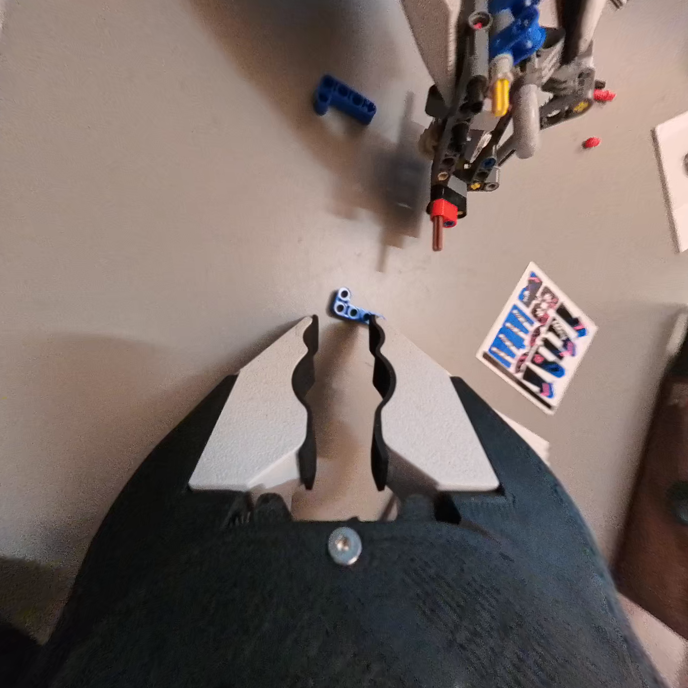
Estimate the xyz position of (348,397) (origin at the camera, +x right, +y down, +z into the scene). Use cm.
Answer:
(0.2, 3.1, 16.9)

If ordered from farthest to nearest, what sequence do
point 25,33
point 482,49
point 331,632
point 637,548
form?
point 637,548 > point 25,33 > point 482,49 > point 331,632

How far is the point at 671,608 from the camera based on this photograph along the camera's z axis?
0.215m

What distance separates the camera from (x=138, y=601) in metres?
0.043

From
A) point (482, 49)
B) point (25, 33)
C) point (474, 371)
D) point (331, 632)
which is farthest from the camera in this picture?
point (474, 371)

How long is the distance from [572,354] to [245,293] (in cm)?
23.9

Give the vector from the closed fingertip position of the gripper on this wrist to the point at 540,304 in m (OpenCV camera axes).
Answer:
(0.141, -0.014, 0.055)

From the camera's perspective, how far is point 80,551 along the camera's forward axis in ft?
0.436

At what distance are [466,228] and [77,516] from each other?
257 mm

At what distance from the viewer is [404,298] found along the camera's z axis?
17.5 cm

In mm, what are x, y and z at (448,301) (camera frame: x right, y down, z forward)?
(67, -27, 185)

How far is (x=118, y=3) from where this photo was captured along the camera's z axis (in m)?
0.125

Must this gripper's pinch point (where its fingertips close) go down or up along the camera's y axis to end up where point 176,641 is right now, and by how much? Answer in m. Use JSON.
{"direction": "down", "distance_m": 0.055}

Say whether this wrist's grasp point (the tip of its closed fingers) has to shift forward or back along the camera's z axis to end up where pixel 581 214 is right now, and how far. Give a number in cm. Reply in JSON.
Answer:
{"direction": "forward", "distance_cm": 6.1}

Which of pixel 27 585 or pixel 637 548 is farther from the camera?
pixel 637 548

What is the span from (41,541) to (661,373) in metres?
0.438

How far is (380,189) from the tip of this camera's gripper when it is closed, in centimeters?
7.9

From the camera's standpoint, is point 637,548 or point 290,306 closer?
point 290,306

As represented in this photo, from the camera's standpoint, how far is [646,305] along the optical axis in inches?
9.56

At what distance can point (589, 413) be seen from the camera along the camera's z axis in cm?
23.2

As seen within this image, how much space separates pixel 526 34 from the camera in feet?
0.283

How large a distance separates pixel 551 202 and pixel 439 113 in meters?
0.137

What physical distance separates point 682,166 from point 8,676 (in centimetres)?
53.2

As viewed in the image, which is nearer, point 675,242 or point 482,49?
point 482,49

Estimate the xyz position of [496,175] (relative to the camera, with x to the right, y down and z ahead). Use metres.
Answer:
(0.076, -0.084, 0.144)

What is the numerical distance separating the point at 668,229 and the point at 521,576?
0.344 meters

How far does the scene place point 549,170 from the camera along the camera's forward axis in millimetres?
202
